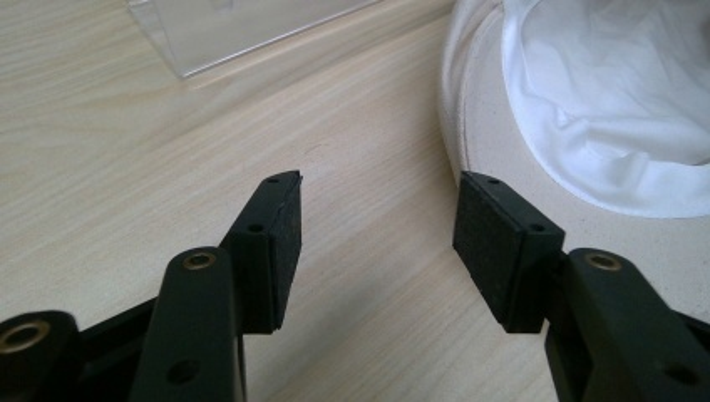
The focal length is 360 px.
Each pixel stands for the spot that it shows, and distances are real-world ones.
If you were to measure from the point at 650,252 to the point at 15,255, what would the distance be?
25.1 cm

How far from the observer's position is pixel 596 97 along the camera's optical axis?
20.0cm

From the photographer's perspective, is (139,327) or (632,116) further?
(632,116)

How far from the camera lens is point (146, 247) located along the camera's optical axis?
140 mm

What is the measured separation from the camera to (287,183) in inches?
3.86

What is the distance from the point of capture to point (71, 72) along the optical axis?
0.569 ft

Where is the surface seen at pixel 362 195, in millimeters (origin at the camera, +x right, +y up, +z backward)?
(3, 3, -162)

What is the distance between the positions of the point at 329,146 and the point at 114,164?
0.093 meters

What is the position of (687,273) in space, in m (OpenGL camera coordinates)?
(0.136, -0.030, -0.148)

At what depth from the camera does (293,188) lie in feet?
0.321

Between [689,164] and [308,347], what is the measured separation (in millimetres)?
202

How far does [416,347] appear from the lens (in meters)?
0.135

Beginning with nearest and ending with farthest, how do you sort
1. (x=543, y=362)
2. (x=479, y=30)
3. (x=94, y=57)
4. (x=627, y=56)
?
(x=543, y=362) < (x=479, y=30) < (x=94, y=57) < (x=627, y=56)

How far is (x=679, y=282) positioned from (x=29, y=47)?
1.024 ft

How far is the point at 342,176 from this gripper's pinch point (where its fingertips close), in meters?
0.059

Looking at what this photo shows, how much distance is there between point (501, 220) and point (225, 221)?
0.109 meters

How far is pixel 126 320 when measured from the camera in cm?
6.6

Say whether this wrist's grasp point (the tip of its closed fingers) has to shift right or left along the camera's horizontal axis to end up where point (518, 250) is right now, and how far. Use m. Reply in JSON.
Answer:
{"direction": "right", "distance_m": 0.029}

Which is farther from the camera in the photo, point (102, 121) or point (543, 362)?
point (102, 121)

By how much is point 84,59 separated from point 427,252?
19.0 centimetres

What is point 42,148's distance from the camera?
154 millimetres

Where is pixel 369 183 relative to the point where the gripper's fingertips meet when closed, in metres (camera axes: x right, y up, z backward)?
(0.002, 0.003, -0.058)

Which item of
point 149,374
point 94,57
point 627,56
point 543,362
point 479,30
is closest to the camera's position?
point 149,374

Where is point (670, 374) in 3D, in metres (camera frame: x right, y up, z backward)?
(0.042, -0.023, -0.048)

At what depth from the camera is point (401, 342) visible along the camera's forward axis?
13.5 cm

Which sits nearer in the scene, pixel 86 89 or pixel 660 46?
pixel 86 89

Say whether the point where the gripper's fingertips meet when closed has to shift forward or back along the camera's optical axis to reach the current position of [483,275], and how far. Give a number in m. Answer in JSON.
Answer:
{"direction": "back", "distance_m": 0.018}
